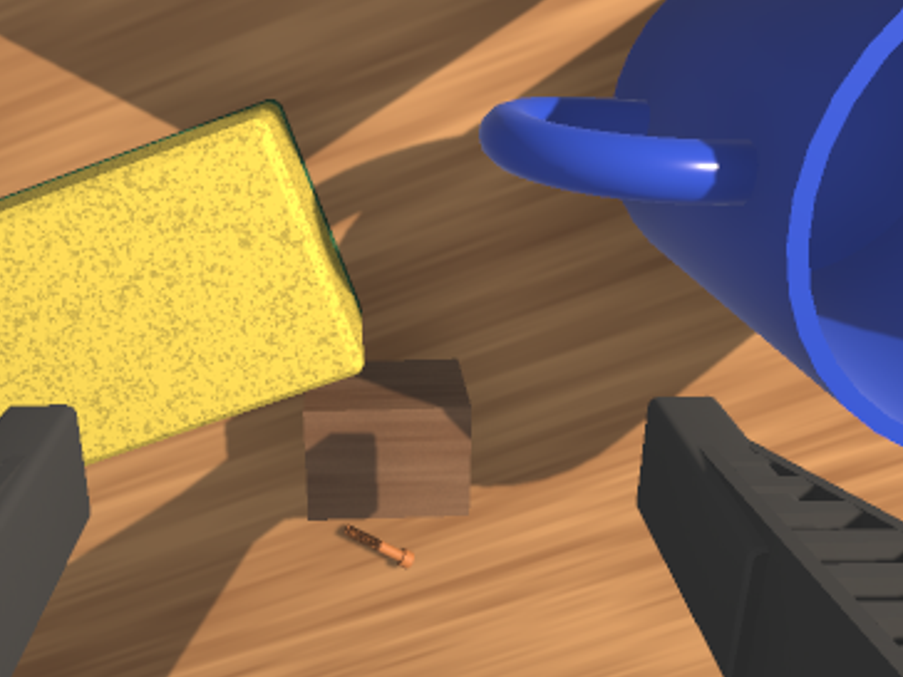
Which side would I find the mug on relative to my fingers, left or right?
Right
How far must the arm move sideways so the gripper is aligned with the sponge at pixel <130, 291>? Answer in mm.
Left 46 mm
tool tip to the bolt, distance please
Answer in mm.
107 mm
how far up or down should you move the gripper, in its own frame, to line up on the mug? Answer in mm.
Up 22 mm
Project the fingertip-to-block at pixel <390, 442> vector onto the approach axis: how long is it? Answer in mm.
54 mm
